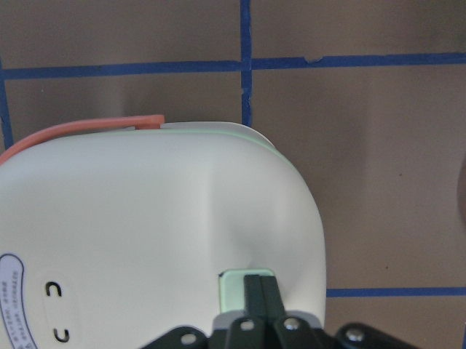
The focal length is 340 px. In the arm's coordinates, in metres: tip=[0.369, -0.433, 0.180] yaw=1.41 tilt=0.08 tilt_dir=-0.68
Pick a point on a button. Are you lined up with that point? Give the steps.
Button: pixel (234, 286)
Going straight down, the gripper lands at: (254, 201)
Offset right in the image: about -0.012 m
Offset up in the image: about 0.005 m, after correcting for the viewing angle (in raw pixels, the point is below the landing spot)
Image right, in the arm's axes = (cos(yaw), sin(yaw)) = (cos(1.41), sin(1.41)) = (0.160, 0.987)
Image up, in the arm's axes = (-sin(yaw), cos(yaw)) = (-0.987, 0.160)
Move = offset right * image right + offset up * image up = -0.012 * (0.160, 0.987) + 0.005 * (-0.987, 0.160) = (-0.007, -0.011) m
New position = tip + move = (0.369, -0.433) + (-0.007, -0.011) = (0.362, -0.444) m
Length of the move = sqrt((-0.007)^2 + (-0.011)^2) = 0.013 m
Lined up (within 0.02 m)? 0.013 < 0.02, so yes
